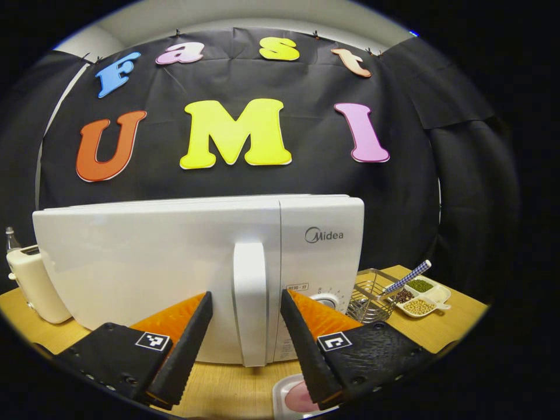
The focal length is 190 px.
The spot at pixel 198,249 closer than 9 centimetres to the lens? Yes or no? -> No.
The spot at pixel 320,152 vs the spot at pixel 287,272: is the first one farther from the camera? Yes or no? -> Yes.
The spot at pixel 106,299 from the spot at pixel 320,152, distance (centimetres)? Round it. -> 62 centimetres.
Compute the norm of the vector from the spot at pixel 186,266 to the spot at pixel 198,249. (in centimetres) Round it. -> 2 centimetres.
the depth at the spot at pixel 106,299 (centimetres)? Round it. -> 10 centimetres.
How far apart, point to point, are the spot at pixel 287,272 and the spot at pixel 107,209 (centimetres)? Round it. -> 15 centimetres.
